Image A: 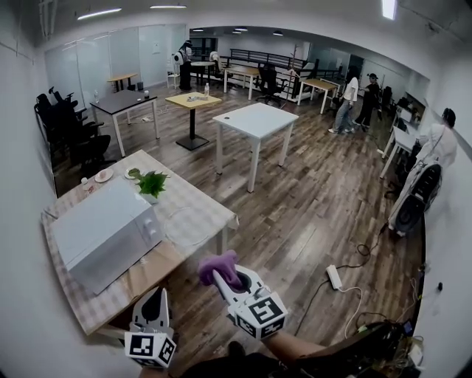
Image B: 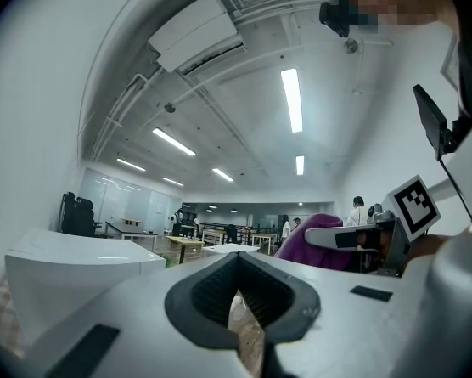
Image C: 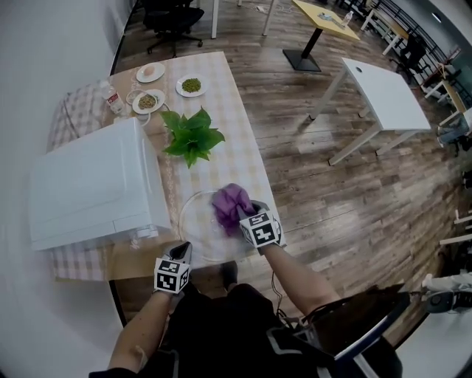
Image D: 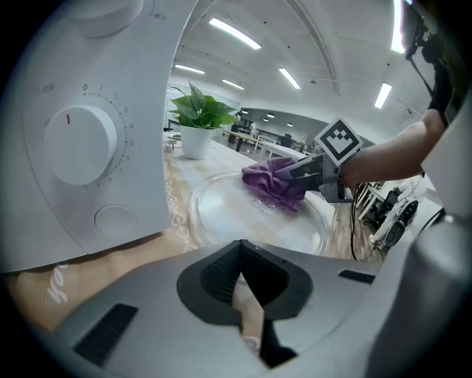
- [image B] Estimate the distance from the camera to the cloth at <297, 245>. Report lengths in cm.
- 17 cm
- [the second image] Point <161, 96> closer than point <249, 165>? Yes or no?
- Yes
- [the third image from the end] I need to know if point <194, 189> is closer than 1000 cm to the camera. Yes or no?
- Yes
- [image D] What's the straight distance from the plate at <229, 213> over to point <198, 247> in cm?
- 7 cm
